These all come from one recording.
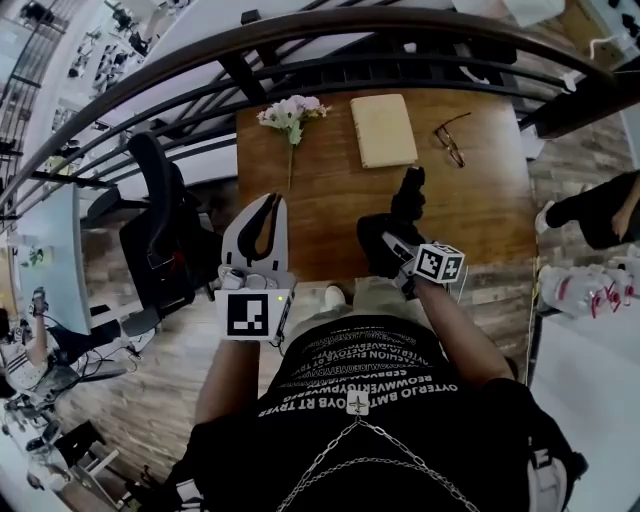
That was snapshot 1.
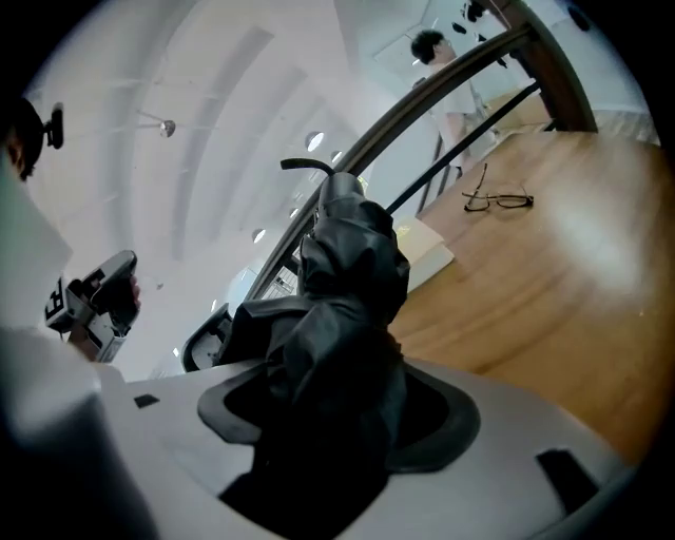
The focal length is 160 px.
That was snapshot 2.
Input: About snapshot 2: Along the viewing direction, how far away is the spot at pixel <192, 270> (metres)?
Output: 3.59 meters
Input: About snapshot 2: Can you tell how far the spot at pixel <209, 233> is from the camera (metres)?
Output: 3.62 meters
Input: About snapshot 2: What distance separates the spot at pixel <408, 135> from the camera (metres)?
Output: 1.28 meters
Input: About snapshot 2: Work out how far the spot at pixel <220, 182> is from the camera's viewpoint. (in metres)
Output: 2.97 meters
